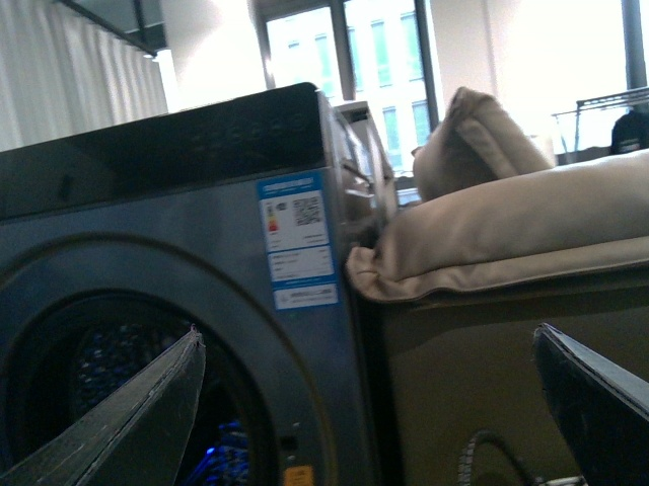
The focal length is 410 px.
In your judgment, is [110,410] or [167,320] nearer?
[110,410]

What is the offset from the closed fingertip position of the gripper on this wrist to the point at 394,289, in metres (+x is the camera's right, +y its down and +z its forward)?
(0.057, 0.015, 0.274)

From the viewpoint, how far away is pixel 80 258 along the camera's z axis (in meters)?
0.456

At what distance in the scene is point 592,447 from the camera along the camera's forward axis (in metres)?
0.080

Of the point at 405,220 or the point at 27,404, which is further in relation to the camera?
the point at 27,404

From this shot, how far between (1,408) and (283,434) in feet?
1.277

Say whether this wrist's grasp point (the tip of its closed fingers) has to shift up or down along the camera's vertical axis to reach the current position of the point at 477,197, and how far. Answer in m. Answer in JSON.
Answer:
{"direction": "up", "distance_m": 0.075}

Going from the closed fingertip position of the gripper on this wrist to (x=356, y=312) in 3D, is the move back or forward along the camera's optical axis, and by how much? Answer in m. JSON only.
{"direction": "forward", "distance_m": 0.307}

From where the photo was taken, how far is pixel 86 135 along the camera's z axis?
0.434m

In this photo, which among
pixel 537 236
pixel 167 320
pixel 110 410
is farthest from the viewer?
pixel 167 320

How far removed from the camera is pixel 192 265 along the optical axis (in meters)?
0.425

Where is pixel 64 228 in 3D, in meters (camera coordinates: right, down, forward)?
(-0.296, -0.023, 0.454)

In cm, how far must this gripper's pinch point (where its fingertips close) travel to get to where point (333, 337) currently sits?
31.1

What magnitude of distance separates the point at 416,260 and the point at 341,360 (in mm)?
125

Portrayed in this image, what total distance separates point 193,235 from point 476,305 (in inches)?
11.62

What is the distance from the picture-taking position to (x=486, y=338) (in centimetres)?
39.7

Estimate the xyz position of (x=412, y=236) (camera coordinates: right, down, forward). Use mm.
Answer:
(88, -12, 410)

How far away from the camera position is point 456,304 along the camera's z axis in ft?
1.314

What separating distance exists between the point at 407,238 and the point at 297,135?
5.87 inches

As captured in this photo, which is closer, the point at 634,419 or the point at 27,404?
the point at 634,419

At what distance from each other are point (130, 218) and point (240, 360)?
7.68 inches

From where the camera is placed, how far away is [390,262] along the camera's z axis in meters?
0.396

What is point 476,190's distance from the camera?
432 millimetres

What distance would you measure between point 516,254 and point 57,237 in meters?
0.494

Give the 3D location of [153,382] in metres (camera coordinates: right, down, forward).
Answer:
(-0.034, 0.027, 0.080)

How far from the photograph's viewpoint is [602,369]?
0.261 ft

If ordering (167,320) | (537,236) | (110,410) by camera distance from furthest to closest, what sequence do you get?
(167,320), (537,236), (110,410)
